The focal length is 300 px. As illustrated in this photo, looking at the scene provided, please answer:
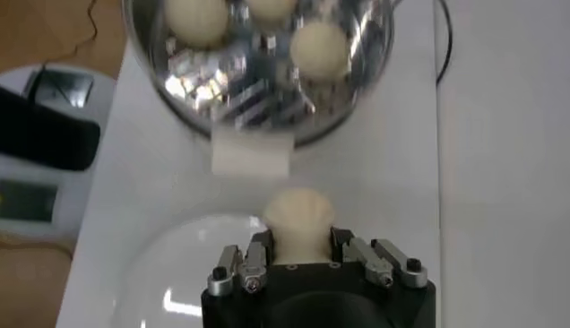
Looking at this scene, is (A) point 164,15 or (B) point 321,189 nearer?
(A) point 164,15

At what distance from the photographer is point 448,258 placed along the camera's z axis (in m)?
0.52

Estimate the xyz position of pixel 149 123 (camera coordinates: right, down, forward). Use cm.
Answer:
(-22.6, -6.8, 49.4)

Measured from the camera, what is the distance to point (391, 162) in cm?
55.7

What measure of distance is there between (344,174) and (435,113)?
239mm

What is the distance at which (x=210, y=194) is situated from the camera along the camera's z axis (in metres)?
0.48

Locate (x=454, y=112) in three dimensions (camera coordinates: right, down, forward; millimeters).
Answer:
(330, -100, 570)

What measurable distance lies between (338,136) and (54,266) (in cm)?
110.3

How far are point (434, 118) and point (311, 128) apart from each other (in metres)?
0.40

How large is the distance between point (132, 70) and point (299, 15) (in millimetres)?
302

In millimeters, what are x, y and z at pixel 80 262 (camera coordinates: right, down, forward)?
(-298, 143, 426)

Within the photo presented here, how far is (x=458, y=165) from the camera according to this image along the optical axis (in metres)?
0.55

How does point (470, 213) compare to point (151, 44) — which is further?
point (470, 213)

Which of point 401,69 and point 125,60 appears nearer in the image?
point 125,60

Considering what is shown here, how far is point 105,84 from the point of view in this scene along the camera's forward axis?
1.02m

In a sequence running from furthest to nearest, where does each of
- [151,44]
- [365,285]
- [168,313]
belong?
[168,313]
[151,44]
[365,285]

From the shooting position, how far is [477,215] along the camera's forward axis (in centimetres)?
54.0

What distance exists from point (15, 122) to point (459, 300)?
1.07m

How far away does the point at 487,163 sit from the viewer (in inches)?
22.09

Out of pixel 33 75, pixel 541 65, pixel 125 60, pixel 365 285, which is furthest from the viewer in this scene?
pixel 33 75

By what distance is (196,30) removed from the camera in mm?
357

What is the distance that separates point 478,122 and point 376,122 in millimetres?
203

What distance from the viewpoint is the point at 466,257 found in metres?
0.52
